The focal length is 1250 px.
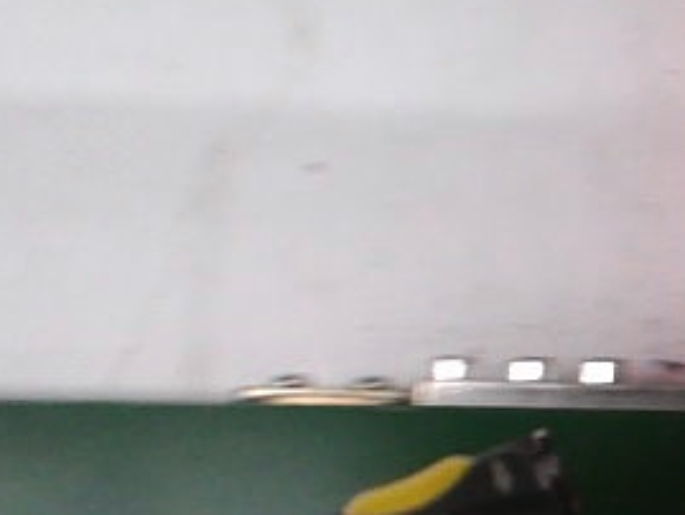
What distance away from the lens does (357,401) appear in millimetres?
228

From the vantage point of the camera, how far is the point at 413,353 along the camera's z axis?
0.30 meters

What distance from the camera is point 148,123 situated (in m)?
0.31

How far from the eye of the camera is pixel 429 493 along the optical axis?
0.12 m

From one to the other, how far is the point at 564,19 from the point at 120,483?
15.8 cm

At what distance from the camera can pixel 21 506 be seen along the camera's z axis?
22.9 cm

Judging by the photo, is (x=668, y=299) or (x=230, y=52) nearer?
(x=668, y=299)

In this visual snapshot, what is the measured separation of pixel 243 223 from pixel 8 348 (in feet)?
0.20

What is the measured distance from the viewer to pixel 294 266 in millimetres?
304

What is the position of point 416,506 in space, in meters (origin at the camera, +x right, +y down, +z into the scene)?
(0.007, 0.023, 0.114)

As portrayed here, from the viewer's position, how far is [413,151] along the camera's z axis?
1.004ft

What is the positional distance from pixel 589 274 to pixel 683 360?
0.099 feet

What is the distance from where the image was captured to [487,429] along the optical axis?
0.22 m

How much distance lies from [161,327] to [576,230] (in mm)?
102

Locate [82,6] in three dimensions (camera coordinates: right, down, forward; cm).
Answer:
(-6.3, -6.2, 31.9)

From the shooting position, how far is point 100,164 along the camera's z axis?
12.30 inches

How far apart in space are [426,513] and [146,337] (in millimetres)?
198

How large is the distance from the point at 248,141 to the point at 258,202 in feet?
0.05

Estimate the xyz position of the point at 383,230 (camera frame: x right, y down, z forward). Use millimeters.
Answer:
(10, -6, 303)
